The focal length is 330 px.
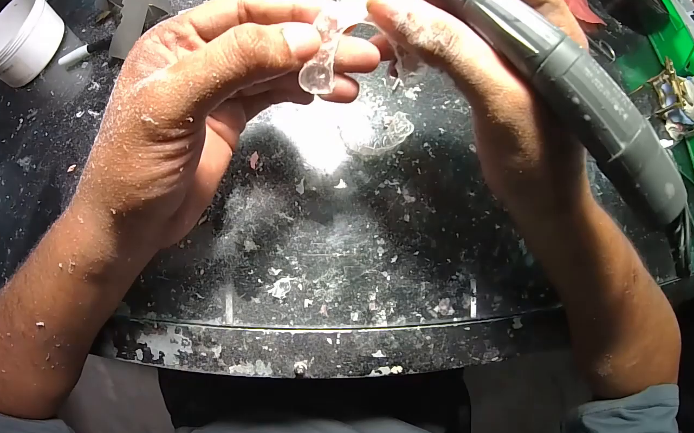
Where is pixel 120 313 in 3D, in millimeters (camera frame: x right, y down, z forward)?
(-154, 67, 182)

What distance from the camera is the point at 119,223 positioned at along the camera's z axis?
10.9cm

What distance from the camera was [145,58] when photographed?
10.5cm

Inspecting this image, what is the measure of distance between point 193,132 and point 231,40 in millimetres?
34

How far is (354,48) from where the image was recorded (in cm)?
11.8

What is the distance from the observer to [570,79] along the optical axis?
8.5 centimetres

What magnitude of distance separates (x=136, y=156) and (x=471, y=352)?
0.222 m

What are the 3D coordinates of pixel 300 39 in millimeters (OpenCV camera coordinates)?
(-16, -63, 106)

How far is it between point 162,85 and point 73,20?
311mm

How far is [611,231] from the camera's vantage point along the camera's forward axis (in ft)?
0.441

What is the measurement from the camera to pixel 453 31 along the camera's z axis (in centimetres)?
10.0

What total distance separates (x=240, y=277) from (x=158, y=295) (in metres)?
0.058

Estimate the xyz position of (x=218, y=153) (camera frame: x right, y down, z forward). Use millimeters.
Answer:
(-64, -32, 156)

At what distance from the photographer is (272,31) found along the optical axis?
3.94 inches

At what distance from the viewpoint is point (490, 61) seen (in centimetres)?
10.2

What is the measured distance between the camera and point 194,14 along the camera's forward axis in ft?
0.367
